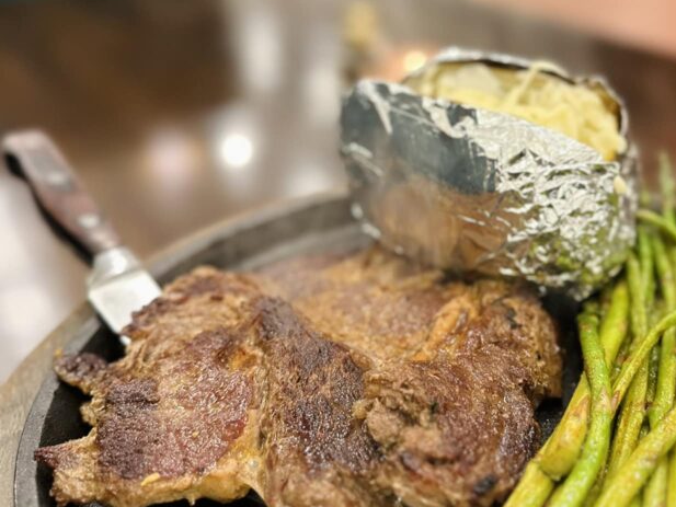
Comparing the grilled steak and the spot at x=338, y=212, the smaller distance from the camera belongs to the grilled steak.
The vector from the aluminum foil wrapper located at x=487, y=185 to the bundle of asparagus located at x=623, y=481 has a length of 12.8 cm.
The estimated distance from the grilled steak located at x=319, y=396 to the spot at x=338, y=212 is 16.3 cm.
